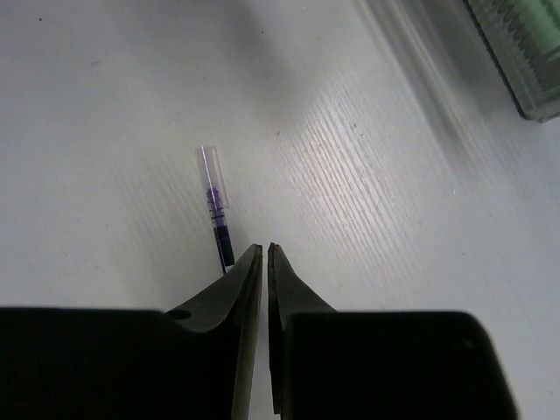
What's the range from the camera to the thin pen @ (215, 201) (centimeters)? 23.7 cm
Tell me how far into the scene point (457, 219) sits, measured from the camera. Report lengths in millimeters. 238 mm
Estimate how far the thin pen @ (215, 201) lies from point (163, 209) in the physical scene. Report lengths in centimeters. 3.8 cm
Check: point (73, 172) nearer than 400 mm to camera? yes
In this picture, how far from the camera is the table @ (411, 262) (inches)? 9.4 in
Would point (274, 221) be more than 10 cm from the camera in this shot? yes
